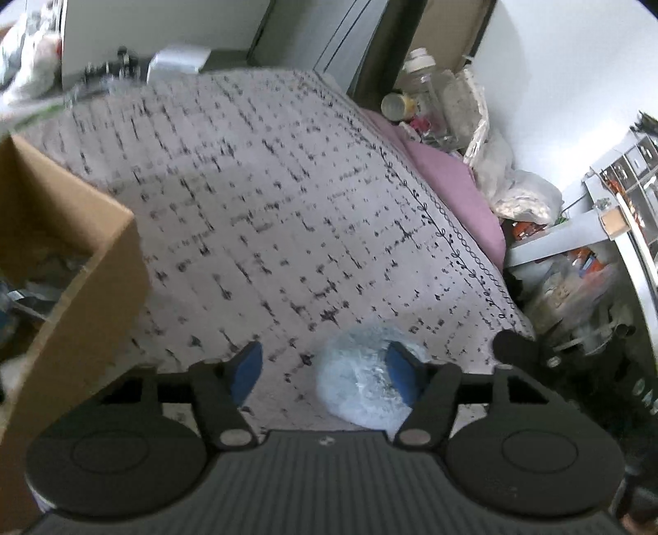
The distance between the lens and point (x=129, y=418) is 58 mm.
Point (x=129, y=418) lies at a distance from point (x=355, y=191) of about 326 mm.
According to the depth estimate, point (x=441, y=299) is 333 mm from the camera.
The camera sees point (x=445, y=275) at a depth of 356 mm.
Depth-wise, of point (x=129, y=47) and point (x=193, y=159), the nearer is point (x=193, y=159).
